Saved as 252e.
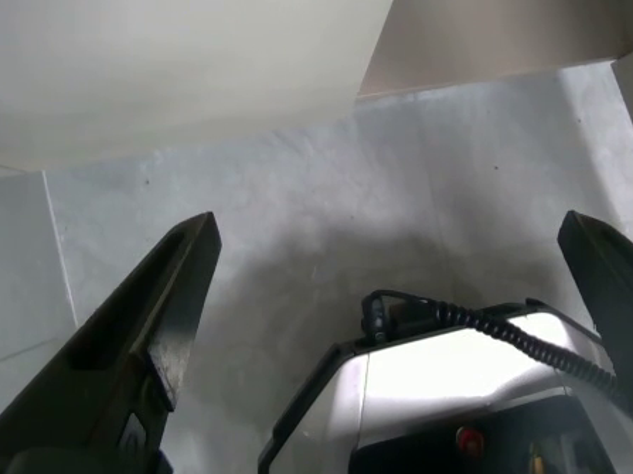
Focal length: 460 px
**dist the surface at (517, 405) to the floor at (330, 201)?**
roughly 0.396 metres

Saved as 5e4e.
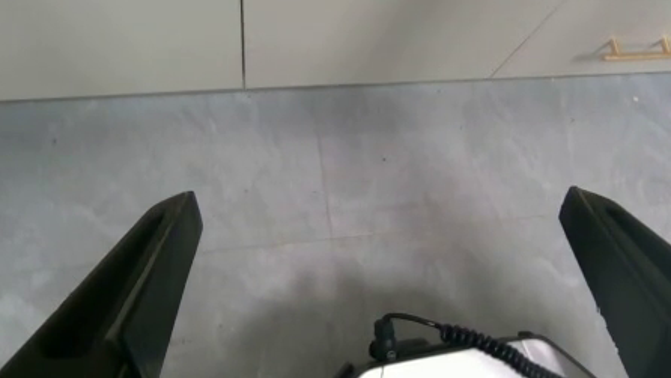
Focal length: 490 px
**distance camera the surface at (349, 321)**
roughly 0.808 metres

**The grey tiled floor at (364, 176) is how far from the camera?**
roughly 0.884 metres

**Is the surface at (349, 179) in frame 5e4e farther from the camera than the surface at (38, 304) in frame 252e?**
yep

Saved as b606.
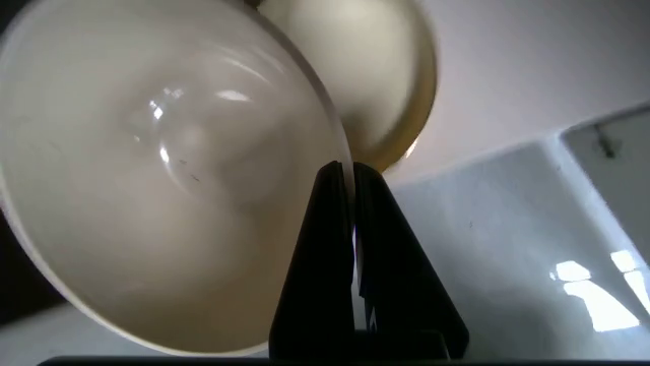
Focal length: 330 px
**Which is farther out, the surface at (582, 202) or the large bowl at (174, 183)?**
the surface at (582, 202)

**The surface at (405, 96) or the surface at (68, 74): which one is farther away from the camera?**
the surface at (405, 96)

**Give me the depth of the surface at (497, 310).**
roughly 0.620 metres

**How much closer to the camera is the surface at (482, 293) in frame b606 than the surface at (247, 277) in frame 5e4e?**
0.177 metres

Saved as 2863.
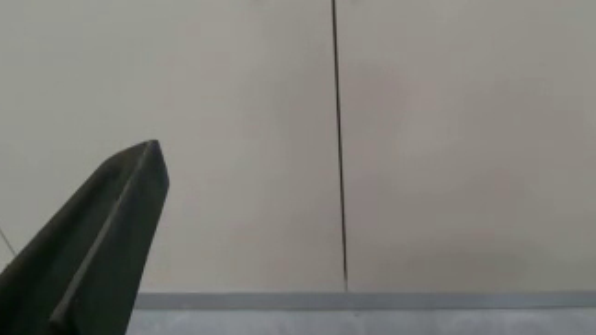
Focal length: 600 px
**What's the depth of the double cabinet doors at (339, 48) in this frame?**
roughly 0.527 metres

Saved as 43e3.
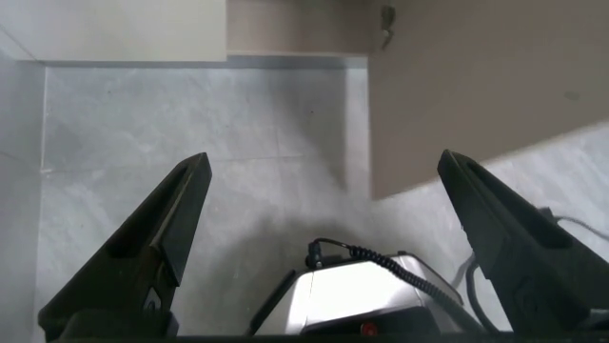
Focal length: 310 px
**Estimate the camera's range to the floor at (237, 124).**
roughly 0.875 metres

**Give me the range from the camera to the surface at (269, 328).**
roughly 0.535 metres

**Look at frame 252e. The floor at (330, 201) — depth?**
roughly 0.729 metres

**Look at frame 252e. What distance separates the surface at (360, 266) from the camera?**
roughly 0.732 metres

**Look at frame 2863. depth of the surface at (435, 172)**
roughly 0.615 metres

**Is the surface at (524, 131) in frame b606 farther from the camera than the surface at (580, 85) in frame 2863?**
nope

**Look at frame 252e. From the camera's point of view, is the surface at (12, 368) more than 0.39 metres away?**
yep

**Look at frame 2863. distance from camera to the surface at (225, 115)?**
roughly 0.589 metres

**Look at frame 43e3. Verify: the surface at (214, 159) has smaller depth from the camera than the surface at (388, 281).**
nope

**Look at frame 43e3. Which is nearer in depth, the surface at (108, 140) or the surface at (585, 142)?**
the surface at (108, 140)

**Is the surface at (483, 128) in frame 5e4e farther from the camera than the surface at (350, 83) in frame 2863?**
yep

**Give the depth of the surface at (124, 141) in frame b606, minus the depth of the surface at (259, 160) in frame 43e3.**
-0.678 metres

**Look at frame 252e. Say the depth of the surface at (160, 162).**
roughly 0.721 metres

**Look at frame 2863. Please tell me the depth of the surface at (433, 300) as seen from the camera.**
roughly 0.868 metres

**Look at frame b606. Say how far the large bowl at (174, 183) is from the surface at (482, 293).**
roughly 0.613 metres

